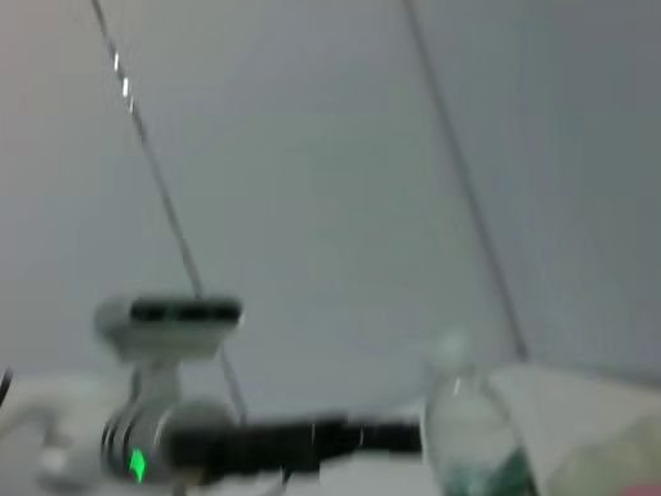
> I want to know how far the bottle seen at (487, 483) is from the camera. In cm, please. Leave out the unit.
47.1
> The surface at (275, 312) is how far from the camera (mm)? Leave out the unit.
913
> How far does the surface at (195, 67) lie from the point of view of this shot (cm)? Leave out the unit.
87.5
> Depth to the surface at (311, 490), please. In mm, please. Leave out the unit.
776
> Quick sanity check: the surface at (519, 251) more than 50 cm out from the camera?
Yes
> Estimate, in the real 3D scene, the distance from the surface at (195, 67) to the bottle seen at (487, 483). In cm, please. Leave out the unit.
58.4
